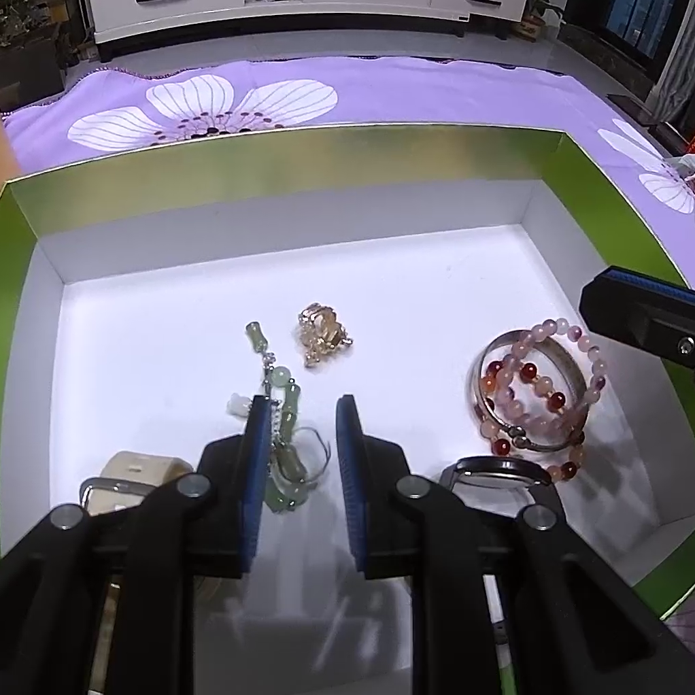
> Taking the charm seen at [321, 334] as the reference point, is the box seen at [98, 337] to the right or to the left in the picture?
Options: left | right
left
> Compared with 2 inches, is the charm seen at [321, 334] narrower?
Options: No | Yes
Yes
